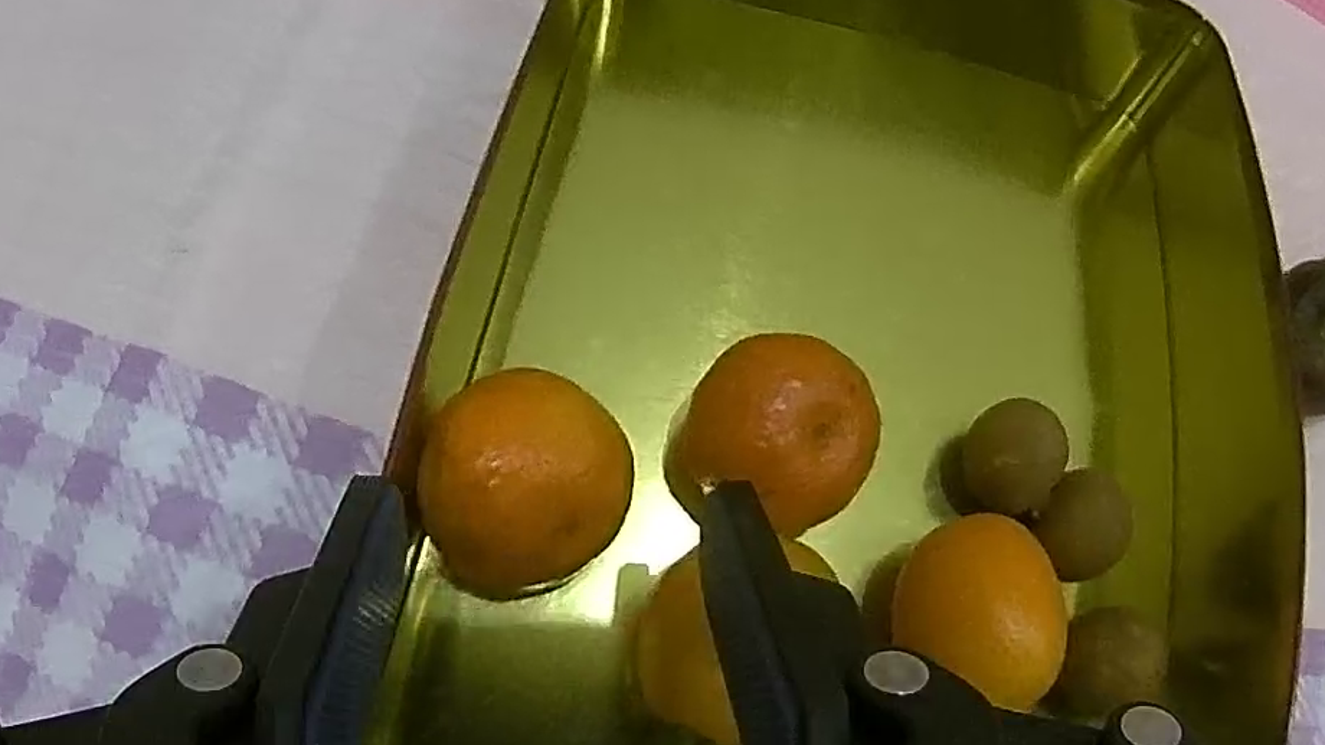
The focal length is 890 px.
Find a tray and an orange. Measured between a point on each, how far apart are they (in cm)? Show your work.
Tray: pixel (931, 144), depth ≈ 21.7 cm
Orange: pixel (523, 482), depth ≈ 14.2 cm
Gap in the image plane ≈ 12.6 cm
Depth gap = 21.7 - 14.2 = 7.5 cm
Total distance = √(gap in the image plane² + depth gap²) = √(12.6² + 7.5²) = 14.7 cm
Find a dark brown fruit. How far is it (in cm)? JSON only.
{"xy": [1083, 520], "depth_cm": 15.2}
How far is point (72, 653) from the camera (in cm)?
15.9
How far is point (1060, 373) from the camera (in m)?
0.187
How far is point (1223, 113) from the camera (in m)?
0.174
